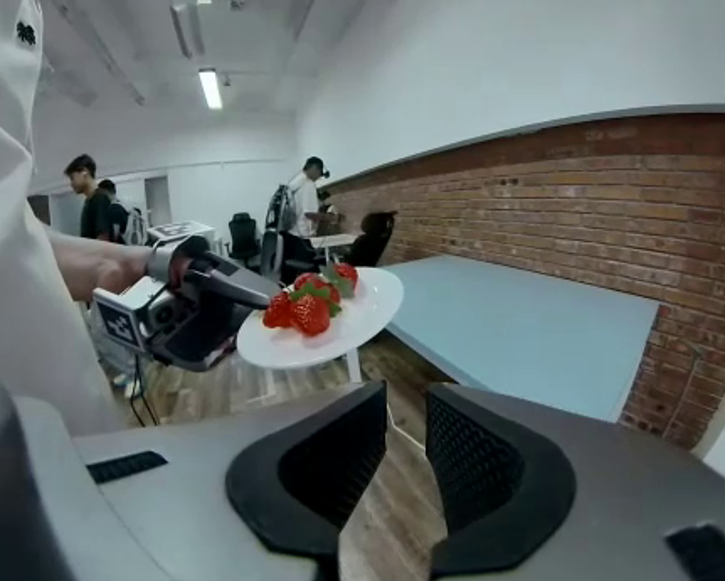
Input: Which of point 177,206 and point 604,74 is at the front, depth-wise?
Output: Point 604,74 is closer.
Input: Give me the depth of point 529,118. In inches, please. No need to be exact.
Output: The depth is 30 inches.
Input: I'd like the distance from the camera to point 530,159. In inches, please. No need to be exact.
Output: Roughly 36 inches from the viewpoint.
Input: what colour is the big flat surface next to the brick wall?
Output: light blue
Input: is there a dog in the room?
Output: no, there isn't
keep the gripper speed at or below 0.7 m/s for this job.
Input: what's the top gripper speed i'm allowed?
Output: 0.7 m/s
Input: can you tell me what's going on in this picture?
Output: a gripper's view of a room with a brick wall, where someone in white with another gripper device is by a white plate of strawberries and other people are in the background.
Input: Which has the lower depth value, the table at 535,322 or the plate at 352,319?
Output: Looks like the plate.
